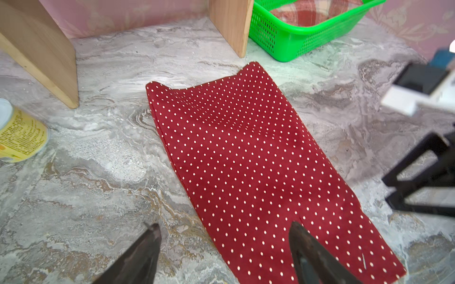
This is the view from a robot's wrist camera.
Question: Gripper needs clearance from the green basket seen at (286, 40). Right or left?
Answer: left

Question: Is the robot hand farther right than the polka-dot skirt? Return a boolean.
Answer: False

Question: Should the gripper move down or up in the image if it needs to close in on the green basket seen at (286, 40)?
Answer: up

